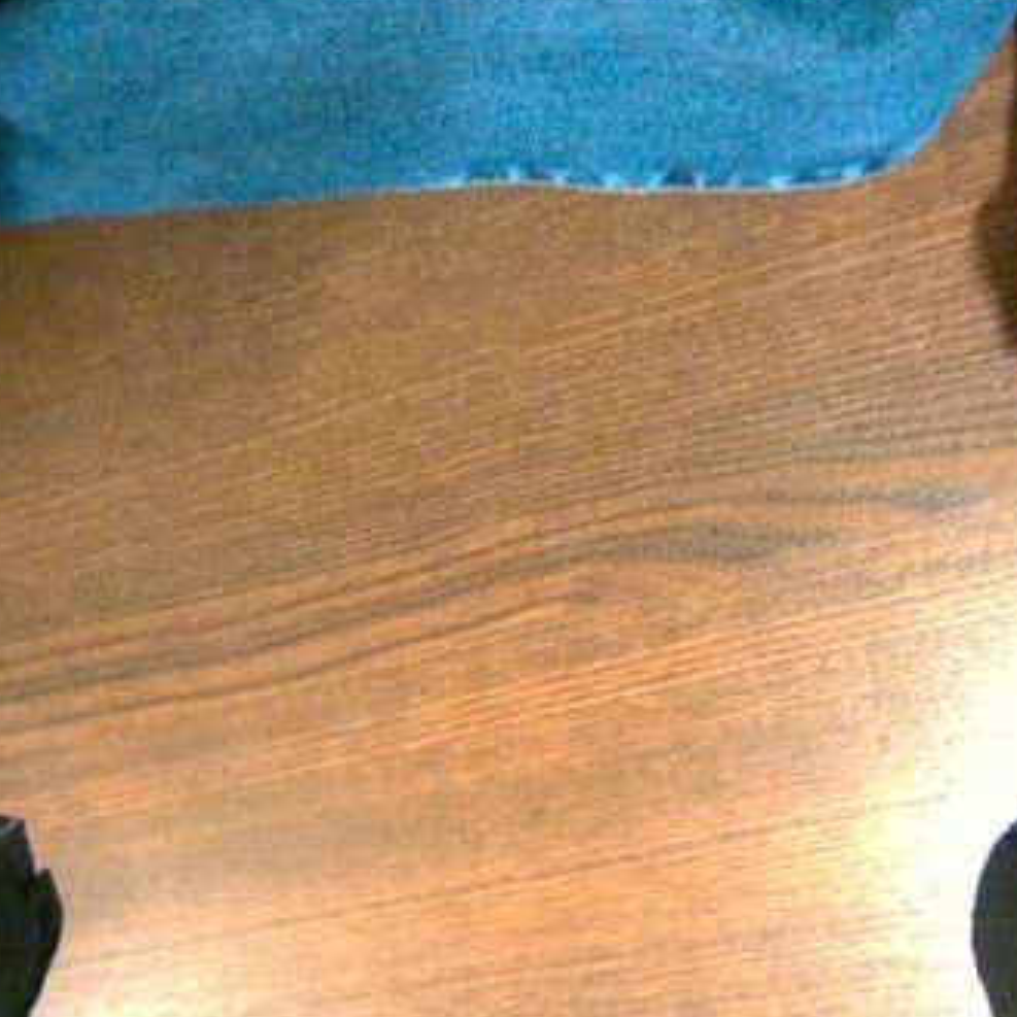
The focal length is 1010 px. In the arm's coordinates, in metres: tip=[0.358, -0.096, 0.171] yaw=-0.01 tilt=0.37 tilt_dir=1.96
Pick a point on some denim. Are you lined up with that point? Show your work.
Denim: at (41, 88)
Spot straight below the gripper: (613, 581)
Offset right in the picture ≈ -0.140 m
Offset up in the picture ≈ 0.124 m
Picture right, in the arm's axes = (cos(yaw), sin(yaw)) = (cos(-0.01), sin(-0.01)) = (1.000, -0.010)
Picture up, in the arm's axes = (-sin(yaw), cos(yaw)) = (0.010, 1.000)
Move = offset right × picture right + offset up × picture up = -0.140 × (1.000, -0.010) + 0.124 × (0.010, 1.000) = (-0.139, 0.125) m
New position = tip + move = (0.358, -0.096) + (-0.139, 0.125) = (0.219, 0.029) m
Distance to move = √((-0.139)² + 0.125²) = 0.187 m
Lined up (within 0.02 m)? 0.187 ≥ 0.02, so no
